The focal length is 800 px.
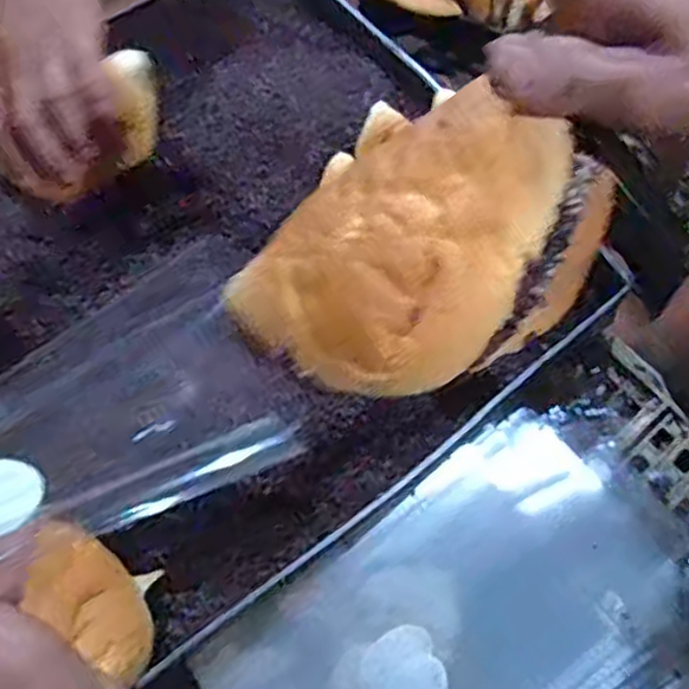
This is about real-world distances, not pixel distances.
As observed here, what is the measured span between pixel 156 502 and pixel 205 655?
0.325ft

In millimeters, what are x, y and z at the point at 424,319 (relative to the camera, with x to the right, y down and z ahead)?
(25, -8, 247)

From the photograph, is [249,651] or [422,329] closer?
[422,329]

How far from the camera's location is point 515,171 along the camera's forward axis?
0.245 meters

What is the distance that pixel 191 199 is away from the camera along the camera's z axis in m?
0.588

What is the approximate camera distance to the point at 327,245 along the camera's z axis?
0.260 meters

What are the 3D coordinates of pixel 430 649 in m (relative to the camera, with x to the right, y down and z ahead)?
(0.050, 0.172, 0.470)

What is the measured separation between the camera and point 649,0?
233mm

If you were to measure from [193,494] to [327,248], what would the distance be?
32.1 centimetres

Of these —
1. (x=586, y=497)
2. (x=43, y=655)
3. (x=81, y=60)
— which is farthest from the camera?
(x=81, y=60)

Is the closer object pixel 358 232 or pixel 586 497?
pixel 358 232

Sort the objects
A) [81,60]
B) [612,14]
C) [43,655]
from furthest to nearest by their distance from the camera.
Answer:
[81,60] → [43,655] → [612,14]

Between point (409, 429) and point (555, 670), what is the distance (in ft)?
0.560

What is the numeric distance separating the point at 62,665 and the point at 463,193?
0.682 ft

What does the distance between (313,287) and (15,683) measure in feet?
0.516

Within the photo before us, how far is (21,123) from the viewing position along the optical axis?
546 millimetres

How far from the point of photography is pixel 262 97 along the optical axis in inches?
24.58

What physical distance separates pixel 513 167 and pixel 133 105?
383mm

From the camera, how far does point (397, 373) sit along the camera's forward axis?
9.96 inches

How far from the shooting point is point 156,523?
530 mm

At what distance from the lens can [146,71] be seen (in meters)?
0.556

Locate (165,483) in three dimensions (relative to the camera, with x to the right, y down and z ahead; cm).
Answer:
(-11.4, 8.8, 53.9)

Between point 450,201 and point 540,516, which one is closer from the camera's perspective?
point 450,201
